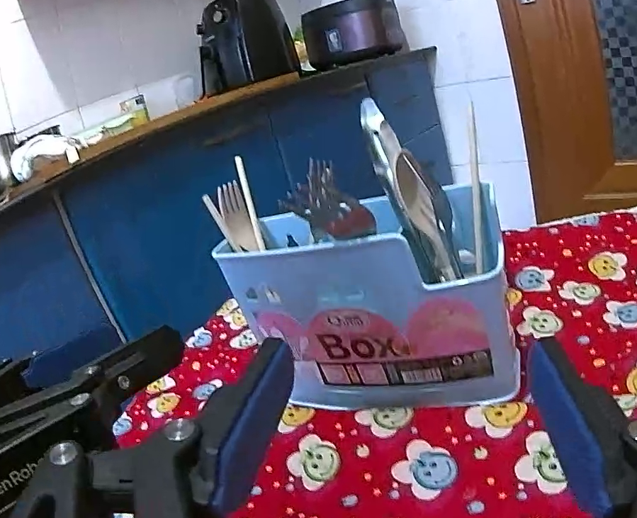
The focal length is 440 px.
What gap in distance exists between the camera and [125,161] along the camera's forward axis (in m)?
0.65

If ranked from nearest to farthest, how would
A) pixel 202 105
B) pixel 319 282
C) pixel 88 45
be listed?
pixel 319 282, pixel 202 105, pixel 88 45

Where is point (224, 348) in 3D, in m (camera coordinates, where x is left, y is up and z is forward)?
(0.104, -0.096, 0.460)

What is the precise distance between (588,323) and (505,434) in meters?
0.14

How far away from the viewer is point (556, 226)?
41.0 cm

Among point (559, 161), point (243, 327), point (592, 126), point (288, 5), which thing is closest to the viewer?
point (243, 327)

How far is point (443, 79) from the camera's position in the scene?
4.506 feet

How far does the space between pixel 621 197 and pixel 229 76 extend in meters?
1.25

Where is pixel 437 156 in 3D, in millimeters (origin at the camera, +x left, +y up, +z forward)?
(-404, 355, 1427)

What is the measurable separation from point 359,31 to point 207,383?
3.673ft

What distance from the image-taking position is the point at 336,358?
29.6 centimetres

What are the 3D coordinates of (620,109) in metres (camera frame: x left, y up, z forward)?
(-0.896, 0.454, 1.024)

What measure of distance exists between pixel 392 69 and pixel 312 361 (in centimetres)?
111.2

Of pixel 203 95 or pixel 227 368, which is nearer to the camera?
pixel 227 368

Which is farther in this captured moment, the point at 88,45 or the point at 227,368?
the point at 88,45

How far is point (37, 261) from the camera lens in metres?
0.55

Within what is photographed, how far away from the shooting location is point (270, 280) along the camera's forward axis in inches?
11.22

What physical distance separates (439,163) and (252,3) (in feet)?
2.72

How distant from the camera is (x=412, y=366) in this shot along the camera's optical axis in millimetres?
277

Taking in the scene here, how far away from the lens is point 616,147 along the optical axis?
3.574 feet

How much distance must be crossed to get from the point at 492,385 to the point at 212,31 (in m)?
1.10

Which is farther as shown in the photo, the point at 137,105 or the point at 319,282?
the point at 137,105

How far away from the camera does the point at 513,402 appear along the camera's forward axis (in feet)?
0.87
